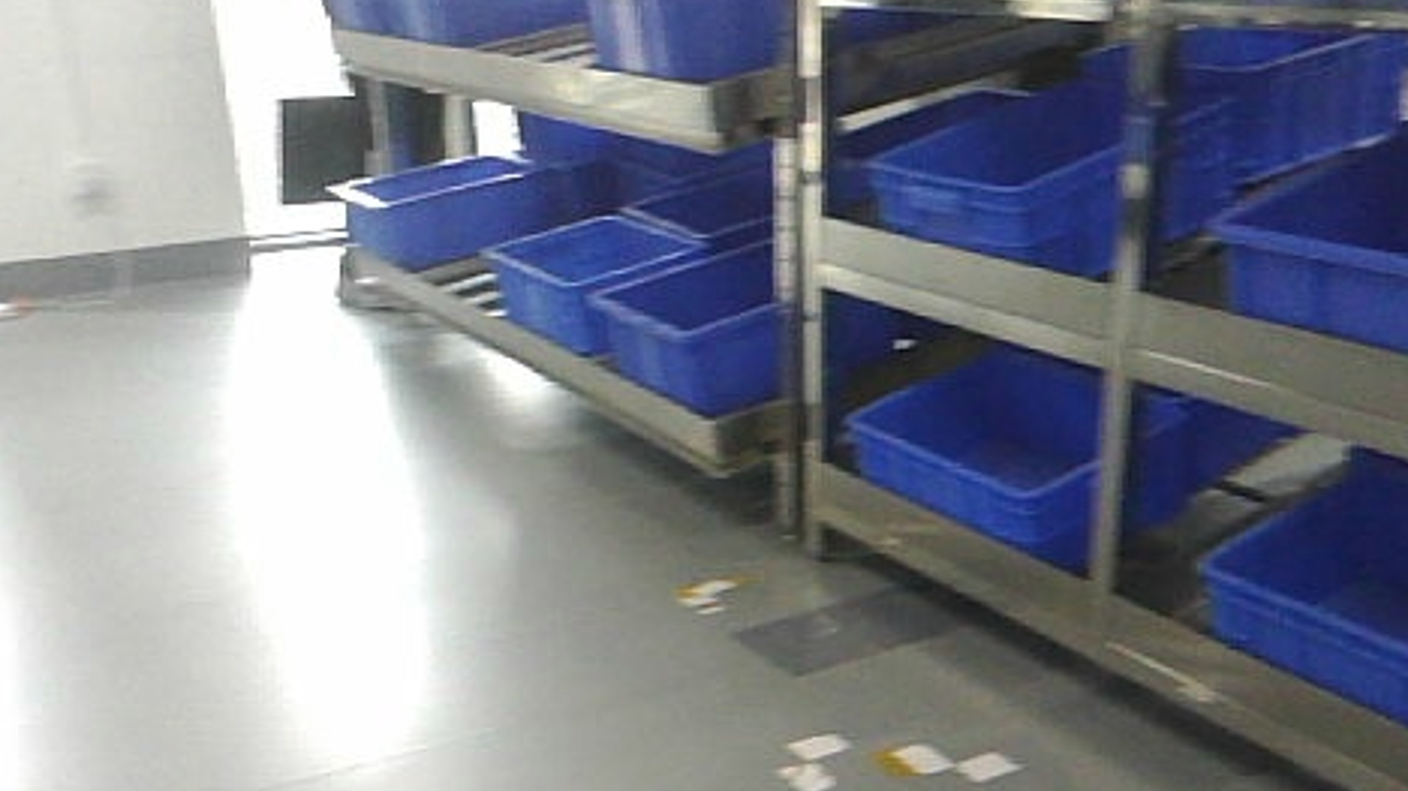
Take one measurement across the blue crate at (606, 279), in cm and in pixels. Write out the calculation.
Actual span ≈ 41.0 cm
Edges: (509, 312), (700, 249)
Span in pixels = √((700 − 509)² + (312 − 249)²) = 201 px
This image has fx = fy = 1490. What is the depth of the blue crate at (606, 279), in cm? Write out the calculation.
Distance from the camera = focal length × actual span ÷ span in pixels = 1490 × 41.0 ÷ 201 = 303.9 cm
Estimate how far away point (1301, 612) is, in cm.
167.6
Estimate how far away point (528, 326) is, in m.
3.02
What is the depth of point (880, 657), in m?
2.19
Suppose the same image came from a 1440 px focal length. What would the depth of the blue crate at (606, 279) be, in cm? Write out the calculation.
Distance from the camera = focal length × actual span ÷ span in pixels = 1440 × 41.0 ÷ 201 = 293.7 cm
